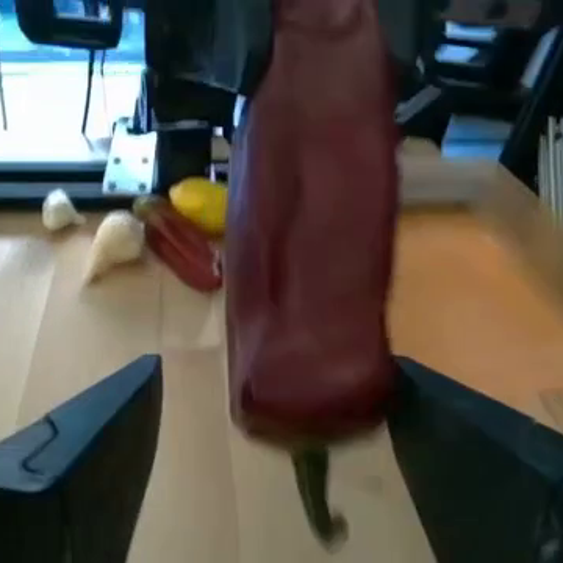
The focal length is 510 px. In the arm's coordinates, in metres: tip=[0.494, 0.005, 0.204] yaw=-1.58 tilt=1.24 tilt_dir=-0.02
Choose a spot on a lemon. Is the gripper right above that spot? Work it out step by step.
Lemon: pixel (199, 196)
Spot straight below the gripper: (279, 374)
Error right in the picture: about -0.037 m
Error up in the picture: about 0.352 m
Picture right, in the arm's axes = (cos(yaw), sin(yaw)) = (cos(-1.58), sin(-1.58)) = (-0.009, -1.000)
Picture up, in the arm's axes = (-sin(yaw), cos(yaw)) = (1.000, -0.009)
Move = error right * picture right + error up * picture up = -0.037 * (-0.009, -1.000) + 0.352 * (1.000, -0.009) = (0.352, 0.034) m
Target = tip + move = (0.494, 0.005) + (0.352, 0.034) = (0.846, 0.039) m
Length of the move = sqrt(0.352^2 + 0.034^2) = 0.354 m
Lined up (within 0.02 m)? 0.354 >= 0.02, so no
